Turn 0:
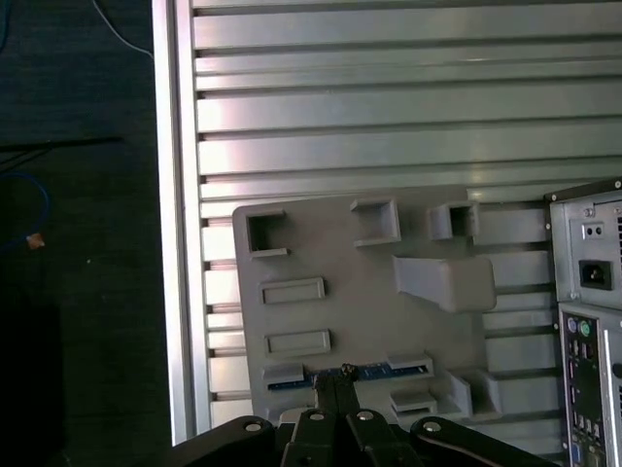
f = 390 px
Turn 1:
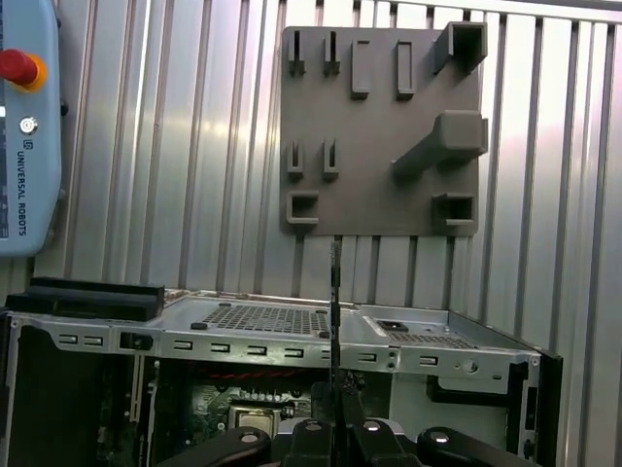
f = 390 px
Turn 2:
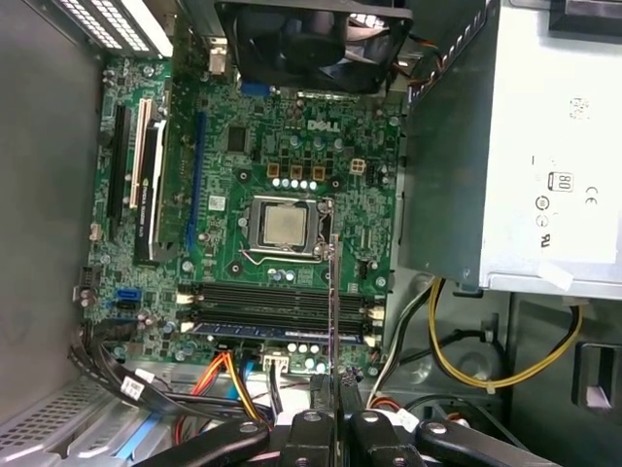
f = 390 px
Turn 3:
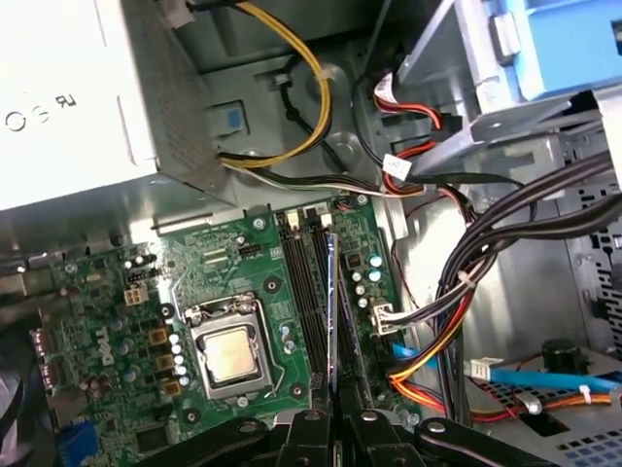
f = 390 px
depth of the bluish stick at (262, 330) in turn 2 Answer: about 11.6 inches
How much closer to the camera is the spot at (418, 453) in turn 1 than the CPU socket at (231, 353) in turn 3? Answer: 6.0 inches
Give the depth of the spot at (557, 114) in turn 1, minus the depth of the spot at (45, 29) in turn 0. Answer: -31.0 inches
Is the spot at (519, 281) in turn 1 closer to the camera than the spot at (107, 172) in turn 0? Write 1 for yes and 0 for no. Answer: 1
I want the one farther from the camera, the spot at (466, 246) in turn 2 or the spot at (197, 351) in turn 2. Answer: the spot at (197, 351) in turn 2
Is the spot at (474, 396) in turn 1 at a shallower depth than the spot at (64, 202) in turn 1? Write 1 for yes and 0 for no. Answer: 1
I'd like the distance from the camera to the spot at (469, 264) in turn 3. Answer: about 8.5 inches
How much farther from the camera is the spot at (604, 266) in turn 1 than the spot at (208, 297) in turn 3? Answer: 5.6 inches
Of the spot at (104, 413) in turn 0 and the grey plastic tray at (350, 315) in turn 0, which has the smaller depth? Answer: the grey plastic tray at (350, 315) in turn 0
